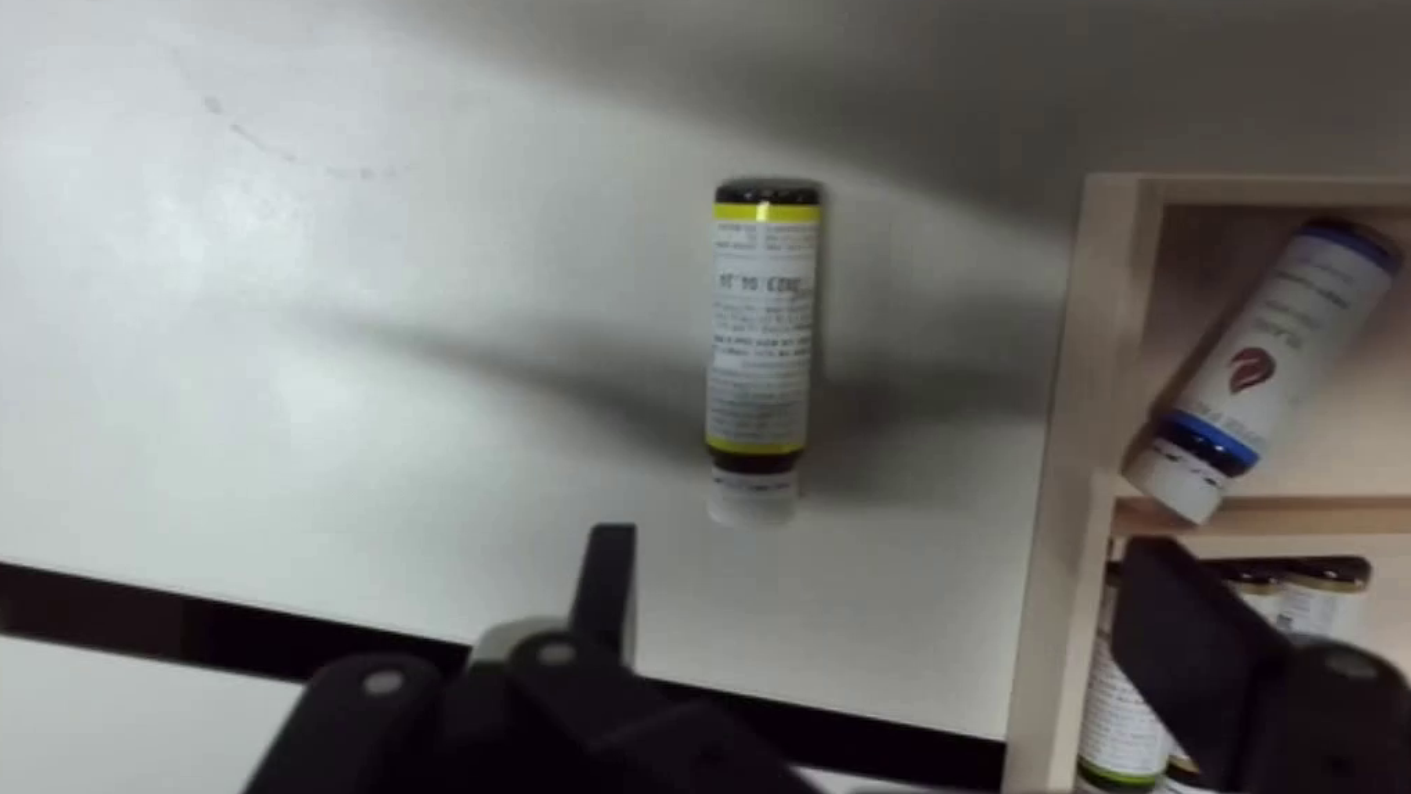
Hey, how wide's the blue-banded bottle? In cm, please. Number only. 2.5
